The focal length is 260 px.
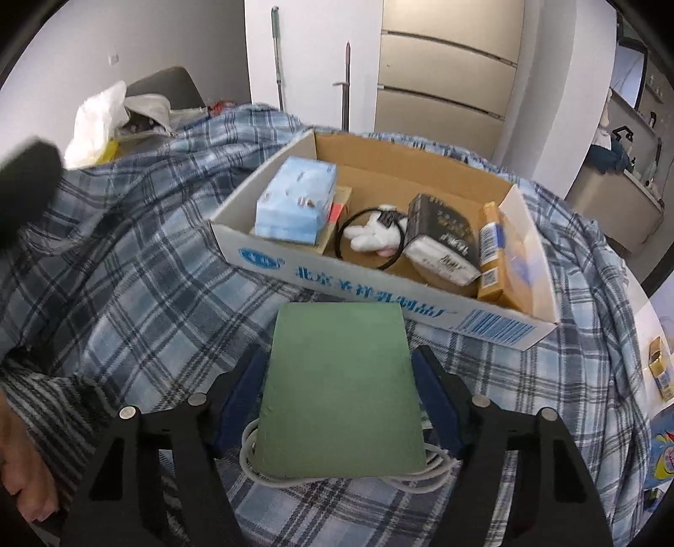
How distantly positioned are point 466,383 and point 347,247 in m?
0.130

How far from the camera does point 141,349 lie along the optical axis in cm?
14.0

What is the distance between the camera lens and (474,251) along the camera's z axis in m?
0.152

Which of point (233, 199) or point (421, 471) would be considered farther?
point (233, 199)

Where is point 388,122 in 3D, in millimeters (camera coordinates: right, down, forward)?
(214, -649, 900)

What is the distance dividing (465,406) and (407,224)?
4.96 inches

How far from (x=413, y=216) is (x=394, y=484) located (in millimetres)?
160

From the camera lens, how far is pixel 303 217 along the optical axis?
0.152m

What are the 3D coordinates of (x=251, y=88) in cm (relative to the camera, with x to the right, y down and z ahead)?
(-57.4, -130.3, 132.5)

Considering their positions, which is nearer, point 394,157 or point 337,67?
point 394,157

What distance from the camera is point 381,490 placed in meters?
0.101

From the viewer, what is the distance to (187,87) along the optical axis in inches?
25.56

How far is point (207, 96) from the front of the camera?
219.3cm

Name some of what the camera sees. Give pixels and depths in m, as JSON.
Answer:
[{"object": "yellow carton", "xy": [490, 252], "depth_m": 0.151}, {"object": "blue tissue pack", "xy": [295, 198], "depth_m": 0.155}, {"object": "open cardboard box", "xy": [379, 295], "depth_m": 0.151}, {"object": "black tissue pack", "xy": [442, 239], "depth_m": 0.143}, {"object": "flat green foam block", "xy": [333, 336], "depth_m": 0.129}, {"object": "blue plaid cloth", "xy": [126, 295], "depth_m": 0.148}]

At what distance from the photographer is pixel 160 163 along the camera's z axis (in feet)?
0.803

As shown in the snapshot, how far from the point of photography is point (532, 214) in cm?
23.4

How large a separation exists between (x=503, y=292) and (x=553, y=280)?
0.420ft

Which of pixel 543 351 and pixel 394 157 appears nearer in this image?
pixel 543 351
